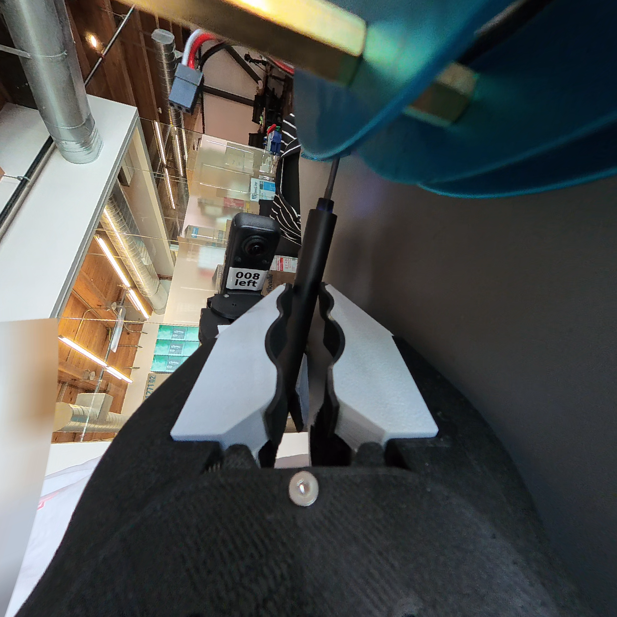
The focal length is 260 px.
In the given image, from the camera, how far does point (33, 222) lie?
2.177 meters

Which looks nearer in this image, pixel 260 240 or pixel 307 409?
pixel 307 409

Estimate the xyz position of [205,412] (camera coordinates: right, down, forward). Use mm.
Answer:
(-27, 28, 69)

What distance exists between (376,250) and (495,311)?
73 mm

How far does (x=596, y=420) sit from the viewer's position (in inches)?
1.97

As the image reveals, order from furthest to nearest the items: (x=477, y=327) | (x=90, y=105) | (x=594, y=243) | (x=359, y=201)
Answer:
(x=90, y=105), (x=359, y=201), (x=477, y=327), (x=594, y=243)

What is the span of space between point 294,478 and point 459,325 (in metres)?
0.066

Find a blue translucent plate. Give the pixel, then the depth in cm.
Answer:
[500,117], 3.7 cm

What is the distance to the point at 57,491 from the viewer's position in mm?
253

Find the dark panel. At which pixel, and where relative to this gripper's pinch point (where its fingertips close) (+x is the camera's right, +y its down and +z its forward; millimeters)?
(484, 300), offset (53, 11, -78)

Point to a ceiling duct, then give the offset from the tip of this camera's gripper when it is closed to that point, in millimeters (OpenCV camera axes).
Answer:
[50,83], offset (-1989, -1720, 1843)

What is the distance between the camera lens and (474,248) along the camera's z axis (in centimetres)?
8.0

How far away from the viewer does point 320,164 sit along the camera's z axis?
251 mm

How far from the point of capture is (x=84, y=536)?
0.047 metres

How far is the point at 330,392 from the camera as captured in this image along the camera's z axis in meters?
0.074

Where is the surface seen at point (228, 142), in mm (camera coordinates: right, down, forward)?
(-1049, -2190, 3416)

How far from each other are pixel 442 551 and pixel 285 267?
7.028 ft

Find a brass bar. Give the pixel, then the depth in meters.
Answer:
[267,30], 0.037 meters

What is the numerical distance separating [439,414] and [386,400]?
0.045 feet

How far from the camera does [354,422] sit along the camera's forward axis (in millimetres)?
68

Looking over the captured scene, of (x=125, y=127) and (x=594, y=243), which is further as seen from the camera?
(x=125, y=127)
